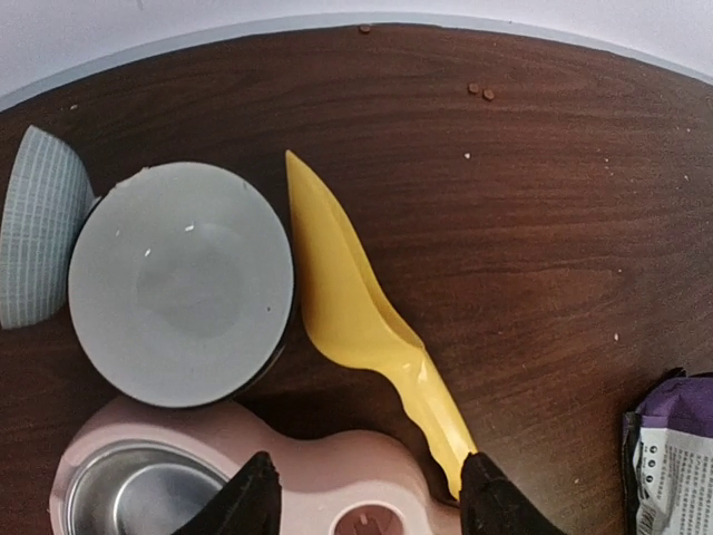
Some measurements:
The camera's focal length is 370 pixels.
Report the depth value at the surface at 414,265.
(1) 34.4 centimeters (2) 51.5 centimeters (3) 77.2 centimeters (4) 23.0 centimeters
4
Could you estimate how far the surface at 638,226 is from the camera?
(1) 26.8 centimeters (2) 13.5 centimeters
1
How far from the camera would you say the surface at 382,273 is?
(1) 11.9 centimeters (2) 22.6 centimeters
2
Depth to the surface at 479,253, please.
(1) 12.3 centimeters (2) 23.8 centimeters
2
